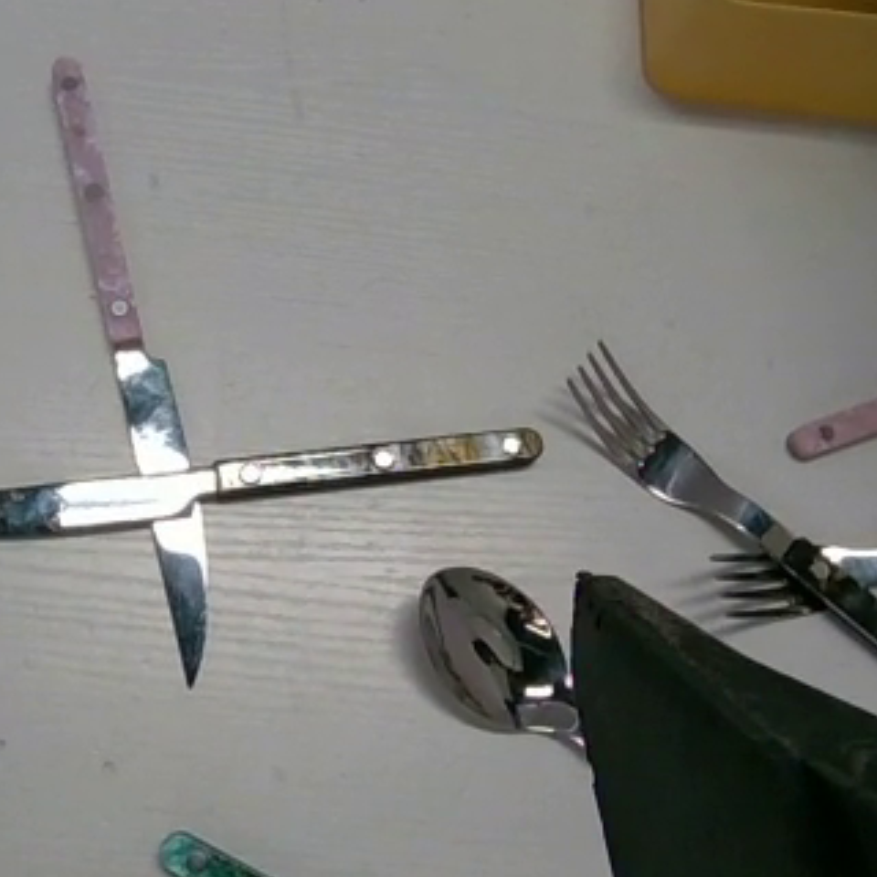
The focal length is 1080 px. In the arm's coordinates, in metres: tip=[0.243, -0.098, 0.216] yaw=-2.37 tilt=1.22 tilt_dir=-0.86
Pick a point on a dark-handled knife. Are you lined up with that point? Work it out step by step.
Dark-handled knife: pixel (130, 500)
Going straight down, the gripper lands at: (203, 736)
Gap right in the image: about -0.027 m
Gap up in the image: about 0.077 m
Image right, in the arm's axes = (cos(yaw), sin(yaw)) = (cos(-2.37), sin(-2.37)) = (-0.717, -0.697)
Image up, in the arm's axes = (-sin(yaw), cos(yaw)) = (0.697, -0.717)
Move = gap right * image right + gap up * image up = -0.027 * (-0.717, -0.697) + 0.077 * (0.697, -0.717) = (0.073, -0.036) m
Goal = tip + move = (0.243, -0.098) + (0.073, -0.036) = (0.316, -0.134) m
Distance to move = sqrt(0.073^2 + (-0.036)^2) = 0.081 m
Lined up (within 0.02 m)? 0.081 >= 0.02, so no
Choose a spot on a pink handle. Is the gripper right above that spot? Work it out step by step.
Pink handle: pixel (89, 171)
Going straight down, the gripper lands at: (203, 736)
Gap right in the image: about -0.049 m
Gap up in the image: about 0.199 m
Image right, in the arm's axes = (cos(yaw), sin(yaw)) = (cos(-2.37), sin(-2.37)) = (-0.717, -0.697)
Image up, in the arm's axes = (-sin(yaw), cos(yaw)) = (0.697, -0.717)
Move = gap right * image right + gap up * image up = -0.049 * (-0.717, -0.697) + 0.199 * (0.697, -0.717) = (0.174, -0.109) m
Goal = tip + move = (0.243, -0.098) + (0.174, -0.109) = (0.417, -0.207) m
Distance to move = sqrt(0.174^2 + (-0.109)^2) = 0.205 m
Lined up (within 0.02 m)? 0.205 >= 0.02, so no
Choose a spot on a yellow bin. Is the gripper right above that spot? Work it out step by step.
Yellow bin: pixel (752, 15)
Going straight down, the gripper lands at: (203, 736)
Gap right in the image: about 0.186 m
Gap up in the image: about 0.250 m
Image right, in the arm's axes = (cos(yaw), sin(yaw)) = (cos(-2.37), sin(-2.37)) = (-0.717, -0.697)
Image up, in the arm's axes = (-sin(yaw), cos(yaw)) = (0.697, -0.717)
Move = gap right * image right + gap up * image up = 0.186 * (-0.717, -0.697) + 0.250 * (0.697, -0.717) = (0.041, -0.309) m
Goal = tip + move = (0.243, -0.098) + (0.041, -0.309) = (0.284, -0.407) m
Distance to move = sqrt(0.041^2 + (-0.309)^2) = 0.312 m
Lined up (within 0.02 m)? 0.312 >= 0.02, so no
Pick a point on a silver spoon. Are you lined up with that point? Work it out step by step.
Silver spoon: pixel (489, 642)
Going straight down, the gripper lands at: (203, 736)
Gap right in the image: about 0.087 m
Gap up in the image: about 0.027 m
Image right, in the arm's axes = (cos(yaw), sin(yaw)) = (cos(-2.37), sin(-2.37)) = (-0.717, -0.697)
Image up, in the arm's axes = (-sin(yaw), cos(yaw)) = (0.697, -0.717)
Move = gap right * image right + gap up * image up = 0.087 * (-0.717, -0.697) + 0.027 * (0.697, -0.717) = (-0.044, -0.080) m
Goal = tip + move = (0.243, -0.098) + (-0.044, -0.080) = (0.199, -0.178) m
Distance to move = sqrt((-0.044)^2 + (-0.080)^2) = 0.091 m
Lined up (within 0.02 m)? 0.091 >= 0.02, so no
